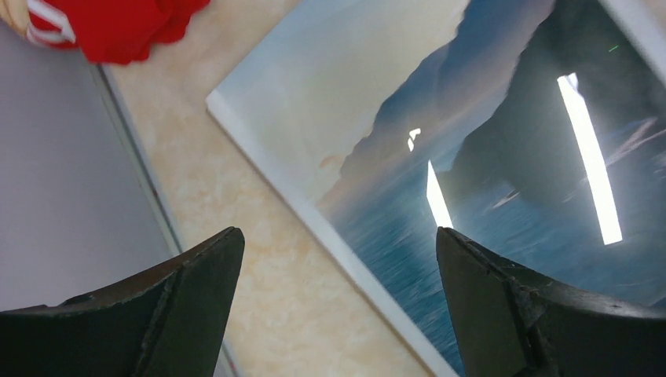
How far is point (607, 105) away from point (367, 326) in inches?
10.70

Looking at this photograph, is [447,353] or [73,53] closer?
[447,353]

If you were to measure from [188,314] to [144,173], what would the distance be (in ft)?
0.94

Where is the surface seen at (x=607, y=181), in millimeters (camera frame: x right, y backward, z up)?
(212, -265, 5)

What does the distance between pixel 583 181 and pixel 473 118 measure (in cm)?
10.1

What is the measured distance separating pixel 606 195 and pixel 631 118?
6.1 centimetres

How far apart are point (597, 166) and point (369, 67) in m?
0.20

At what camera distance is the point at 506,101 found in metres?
0.27

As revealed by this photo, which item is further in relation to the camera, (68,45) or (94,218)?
(94,218)

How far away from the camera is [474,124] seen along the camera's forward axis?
0.894ft

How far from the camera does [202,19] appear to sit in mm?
292

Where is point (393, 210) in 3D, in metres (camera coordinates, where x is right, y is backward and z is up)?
(0.047, -0.296, -0.019)

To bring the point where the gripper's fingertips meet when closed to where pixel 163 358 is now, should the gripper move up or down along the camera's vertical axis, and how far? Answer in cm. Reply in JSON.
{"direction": "down", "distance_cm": 2.2}

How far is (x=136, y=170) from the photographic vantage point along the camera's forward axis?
33.9cm

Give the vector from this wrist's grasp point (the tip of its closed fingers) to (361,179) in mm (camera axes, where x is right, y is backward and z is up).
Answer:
(20, -147, 27)

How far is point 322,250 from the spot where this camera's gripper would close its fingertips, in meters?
0.17

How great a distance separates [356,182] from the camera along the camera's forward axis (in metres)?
0.30

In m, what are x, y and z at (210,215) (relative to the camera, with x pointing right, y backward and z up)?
(-0.123, -0.327, -0.026)

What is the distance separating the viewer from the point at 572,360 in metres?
0.06

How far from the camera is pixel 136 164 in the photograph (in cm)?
33.8

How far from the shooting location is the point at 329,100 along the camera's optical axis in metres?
0.29

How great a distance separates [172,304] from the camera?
8.6 centimetres

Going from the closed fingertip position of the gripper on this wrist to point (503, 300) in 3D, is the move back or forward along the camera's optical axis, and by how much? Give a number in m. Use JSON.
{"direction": "back", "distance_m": 0.061}

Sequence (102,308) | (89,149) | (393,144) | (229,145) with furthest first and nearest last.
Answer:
(89,149)
(229,145)
(393,144)
(102,308)

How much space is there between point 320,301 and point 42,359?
287mm

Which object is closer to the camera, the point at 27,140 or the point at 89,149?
the point at 27,140

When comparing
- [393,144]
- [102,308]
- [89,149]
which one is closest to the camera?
[102,308]
